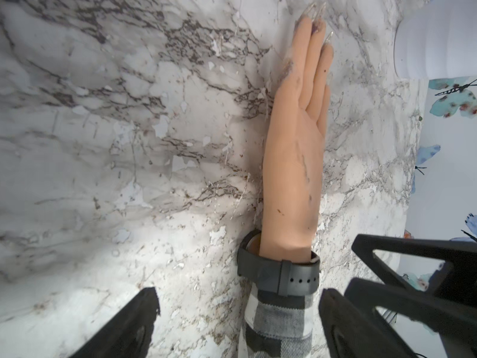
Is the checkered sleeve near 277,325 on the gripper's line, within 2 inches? Nope.
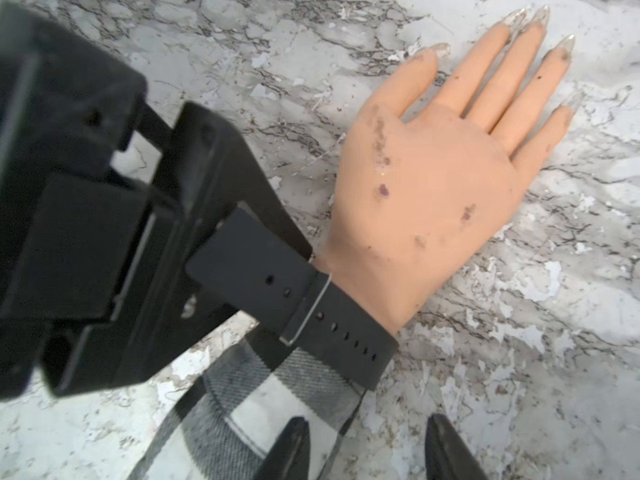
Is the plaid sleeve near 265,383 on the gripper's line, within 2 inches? Yep.
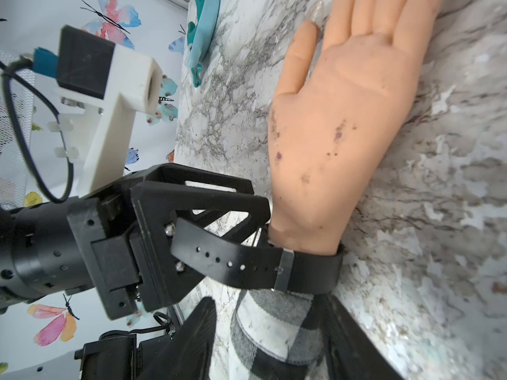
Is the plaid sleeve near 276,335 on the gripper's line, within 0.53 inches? Nope.
